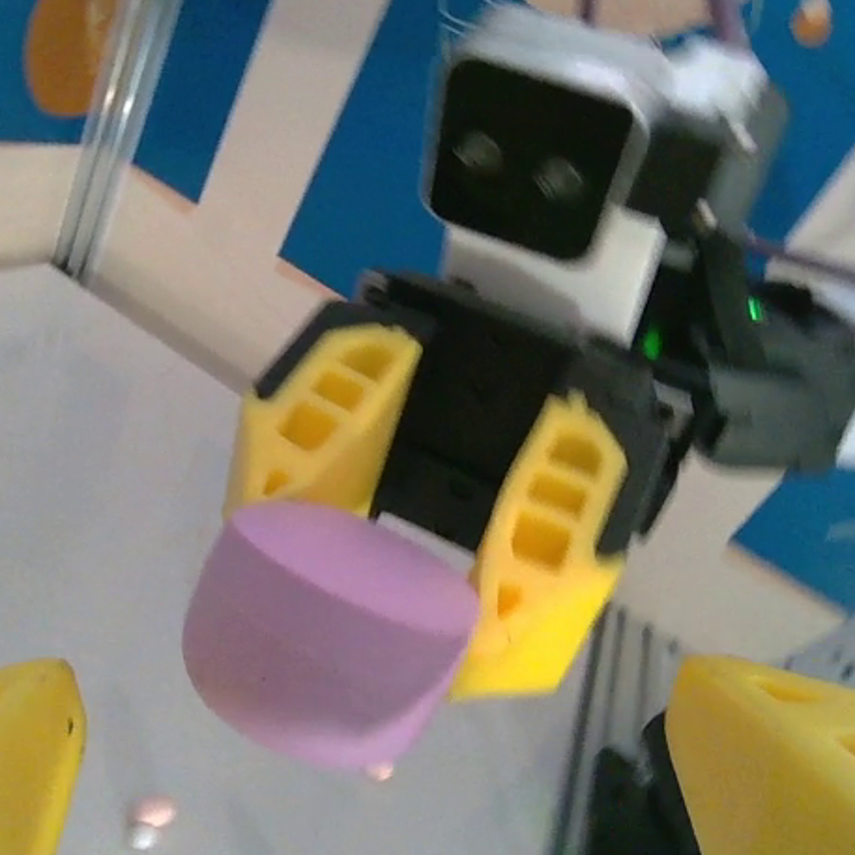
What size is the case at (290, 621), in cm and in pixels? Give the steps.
Physical span ≈ 3.6 cm
Endpoints: (197, 584), (449, 685)
Apparent span = √((449 - 197)² + (685 - 584)²) = 271 px
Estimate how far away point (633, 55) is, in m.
0.141
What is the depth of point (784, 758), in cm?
6.8
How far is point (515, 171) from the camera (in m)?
0.152
